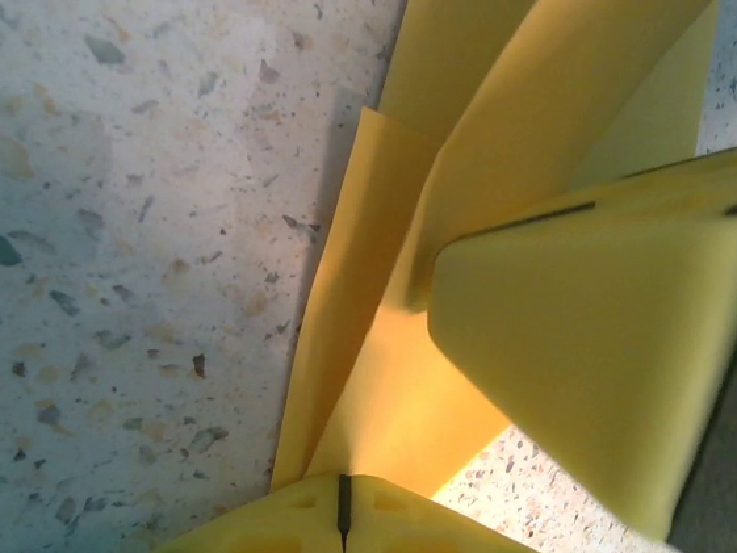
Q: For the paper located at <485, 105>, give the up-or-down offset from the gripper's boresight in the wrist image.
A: 0.065 m up
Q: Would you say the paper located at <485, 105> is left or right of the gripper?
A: Right
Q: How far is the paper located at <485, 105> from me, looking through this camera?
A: Approximately 0.088 m
